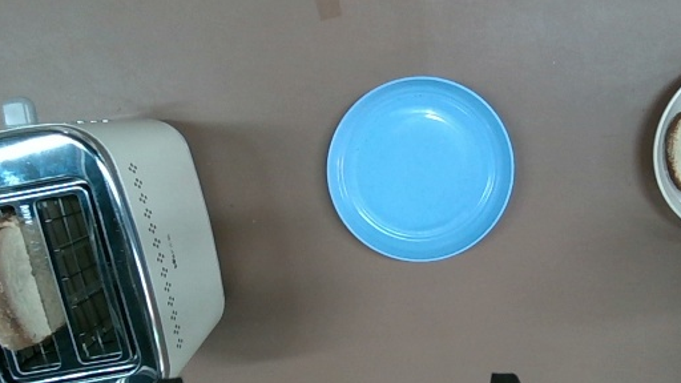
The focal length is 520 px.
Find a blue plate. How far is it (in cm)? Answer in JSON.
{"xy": [420, 158], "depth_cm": 56.4}
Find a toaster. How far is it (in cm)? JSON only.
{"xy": [105, 193], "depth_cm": 39.8}
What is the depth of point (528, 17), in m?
0.546
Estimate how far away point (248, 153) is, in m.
0.573
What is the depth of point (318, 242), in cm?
59.0
